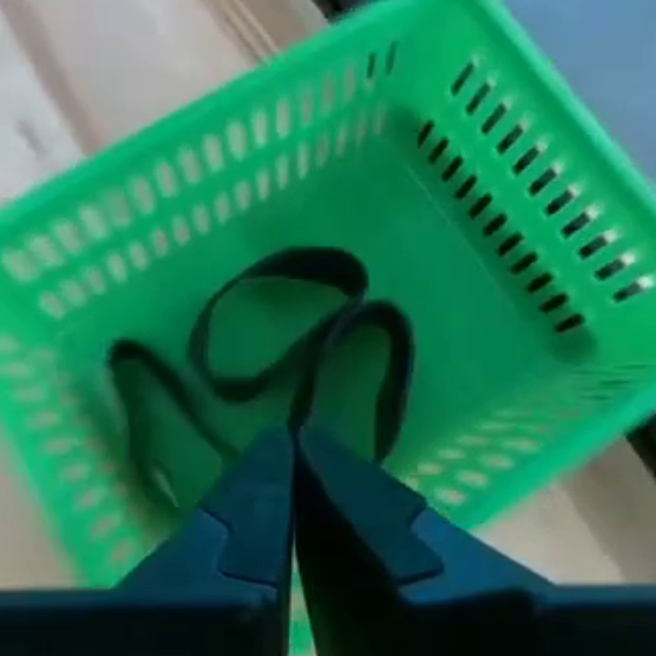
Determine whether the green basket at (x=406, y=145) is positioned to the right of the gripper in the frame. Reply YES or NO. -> YES
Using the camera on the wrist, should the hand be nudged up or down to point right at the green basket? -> In my own camera frame, to point at the green basket I have to go up.
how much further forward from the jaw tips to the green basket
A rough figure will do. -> Counting only the direction the gripper points, the green basket is ahead of the jaw tips by 12 cm.
